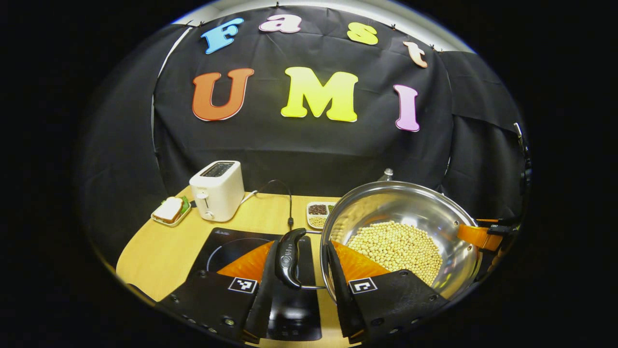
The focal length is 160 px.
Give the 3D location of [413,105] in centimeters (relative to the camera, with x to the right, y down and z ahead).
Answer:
(54.2, -40.9, 56.5)

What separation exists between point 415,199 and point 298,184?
22.27 inches

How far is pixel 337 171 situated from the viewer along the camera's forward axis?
0.720 m

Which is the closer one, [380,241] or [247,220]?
[380,241]

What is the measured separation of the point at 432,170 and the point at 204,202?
1.075m

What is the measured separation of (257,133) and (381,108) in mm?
588

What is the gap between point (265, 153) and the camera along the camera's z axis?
0.668 metres

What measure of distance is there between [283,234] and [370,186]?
30.8 centimetres

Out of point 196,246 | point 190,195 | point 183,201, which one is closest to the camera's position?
point 196,246

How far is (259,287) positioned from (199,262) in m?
0.300

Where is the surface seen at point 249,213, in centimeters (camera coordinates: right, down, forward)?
(-19.8, 14.9, 49.3)

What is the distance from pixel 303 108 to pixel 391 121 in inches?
16.51

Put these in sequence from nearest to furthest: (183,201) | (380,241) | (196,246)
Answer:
(380,241), (196,246), (183,201)

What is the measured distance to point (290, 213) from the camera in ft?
1.688

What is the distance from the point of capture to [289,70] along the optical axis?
535 mm

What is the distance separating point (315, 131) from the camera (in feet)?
2.147

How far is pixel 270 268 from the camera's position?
89 mm

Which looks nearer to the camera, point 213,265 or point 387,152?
point 213,265

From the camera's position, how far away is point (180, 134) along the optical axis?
0.545 metres

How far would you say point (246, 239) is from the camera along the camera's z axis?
13.20 inches

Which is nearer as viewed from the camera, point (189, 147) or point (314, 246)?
point (314, 246)

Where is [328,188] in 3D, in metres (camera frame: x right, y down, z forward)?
(0.106, 0.069, 0.753)

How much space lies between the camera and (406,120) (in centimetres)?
60.2
